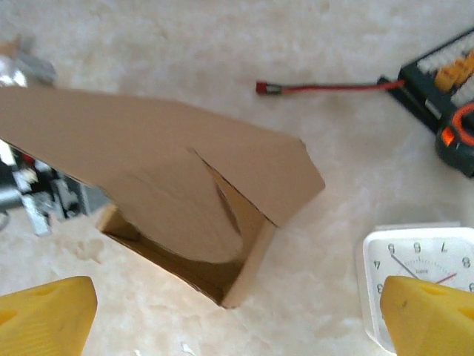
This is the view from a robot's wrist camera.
If the photo is rotated 90 degrees clockwise, which ends up farther left: the white clock near (414,267) or the black charger near (444,89)? -> the white clock
To get the box near (163,156) more centred, should the arm rotate the camera a bit left? -> yes
